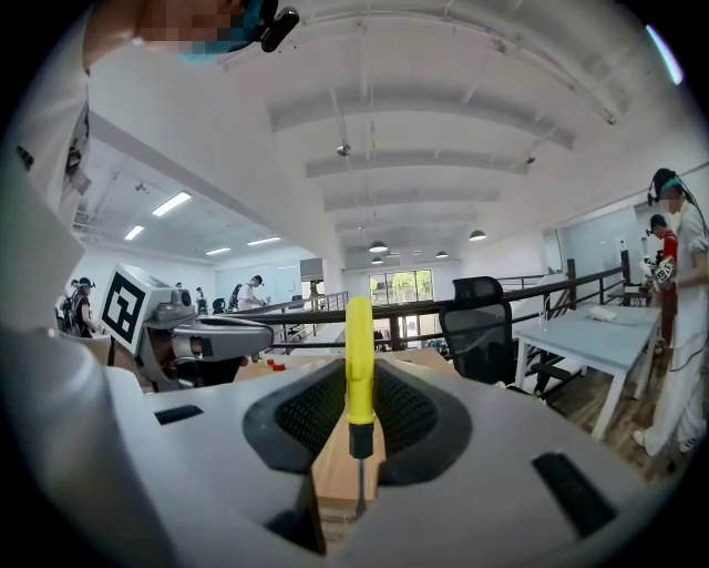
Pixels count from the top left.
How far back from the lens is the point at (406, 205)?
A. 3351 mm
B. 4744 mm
B.

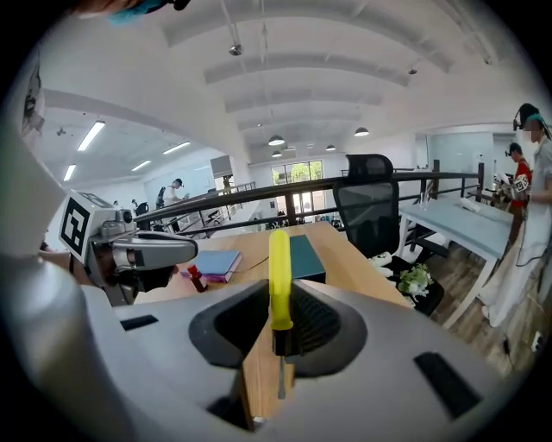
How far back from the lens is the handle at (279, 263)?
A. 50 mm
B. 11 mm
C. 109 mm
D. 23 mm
C.

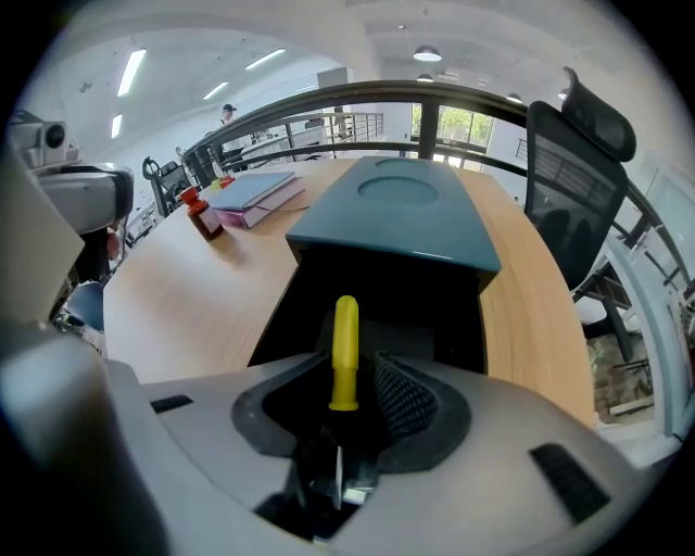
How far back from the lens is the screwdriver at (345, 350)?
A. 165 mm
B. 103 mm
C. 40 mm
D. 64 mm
B.

